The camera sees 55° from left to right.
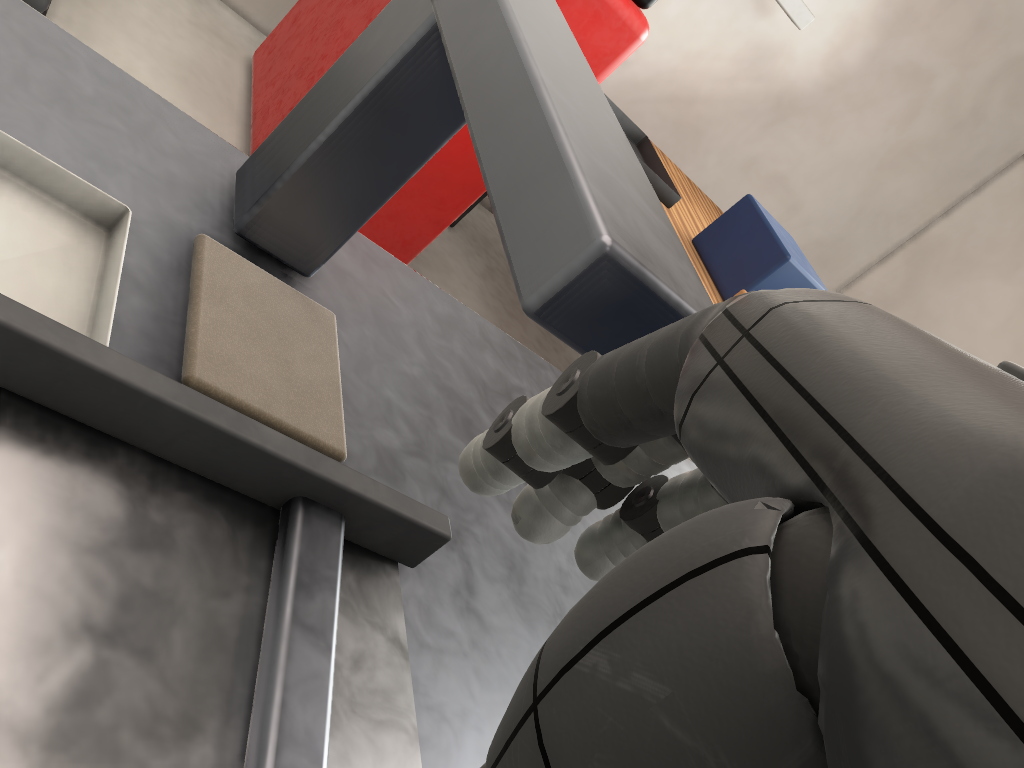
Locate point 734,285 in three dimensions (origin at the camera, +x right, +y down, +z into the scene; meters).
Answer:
(0.726, -0.321, 3.193)

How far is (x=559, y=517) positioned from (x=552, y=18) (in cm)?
95.6

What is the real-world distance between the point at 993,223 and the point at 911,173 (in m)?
0.502

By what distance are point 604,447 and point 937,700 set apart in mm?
95

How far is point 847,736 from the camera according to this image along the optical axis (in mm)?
66

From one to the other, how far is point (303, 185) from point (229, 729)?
2.193ft

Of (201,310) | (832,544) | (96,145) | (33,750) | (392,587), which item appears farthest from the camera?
(96,145)

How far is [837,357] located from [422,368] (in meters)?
1.263

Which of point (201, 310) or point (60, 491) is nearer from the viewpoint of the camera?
point (60, 491)

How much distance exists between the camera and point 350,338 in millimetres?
1246

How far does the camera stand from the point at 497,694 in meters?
1.019

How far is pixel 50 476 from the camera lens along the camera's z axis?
2.332 feet

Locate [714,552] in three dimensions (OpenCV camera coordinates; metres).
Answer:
(0.016, 0.013, 0.078)

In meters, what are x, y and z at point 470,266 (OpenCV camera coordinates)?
(-0.178, -0.503, 4.191)

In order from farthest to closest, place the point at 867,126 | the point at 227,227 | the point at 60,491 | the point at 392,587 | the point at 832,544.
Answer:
the point at 867,126 → the point at 227,227 → the point at 392,587 → the point at 60,491 → the point at 832,544

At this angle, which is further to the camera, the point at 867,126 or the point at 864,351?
the point at 867,126

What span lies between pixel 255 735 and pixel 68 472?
0.238m

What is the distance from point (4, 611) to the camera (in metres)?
0.619

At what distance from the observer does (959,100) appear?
4.899 meters

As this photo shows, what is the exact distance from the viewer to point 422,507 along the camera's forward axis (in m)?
0.939

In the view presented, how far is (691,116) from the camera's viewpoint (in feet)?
15.373

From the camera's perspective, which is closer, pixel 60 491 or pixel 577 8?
pixel 60 491

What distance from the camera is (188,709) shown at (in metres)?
0.677
